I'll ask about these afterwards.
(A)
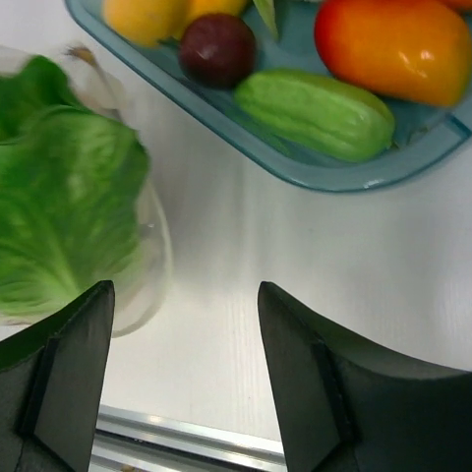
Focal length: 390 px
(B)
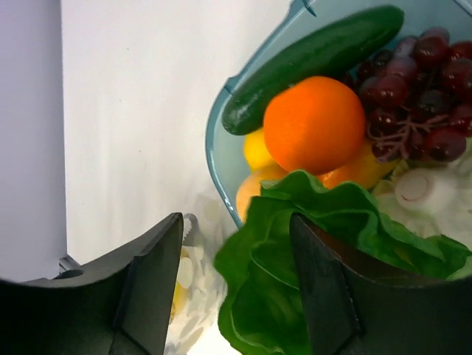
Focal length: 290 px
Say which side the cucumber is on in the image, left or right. right
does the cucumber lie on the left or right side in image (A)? right
